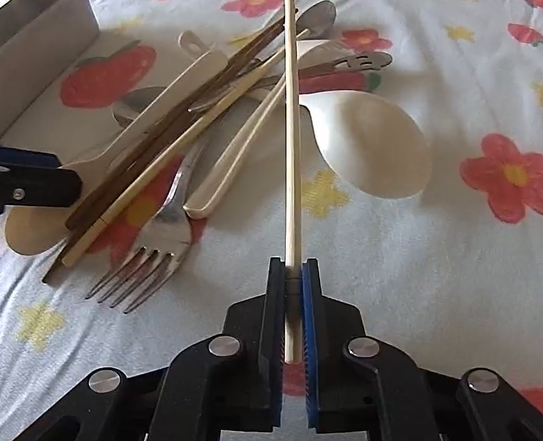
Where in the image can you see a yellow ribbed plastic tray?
Not in view.

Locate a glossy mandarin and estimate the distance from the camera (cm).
No glossy mandarin in this image.

Locate the wide white ladle with one point.
(377, 144)

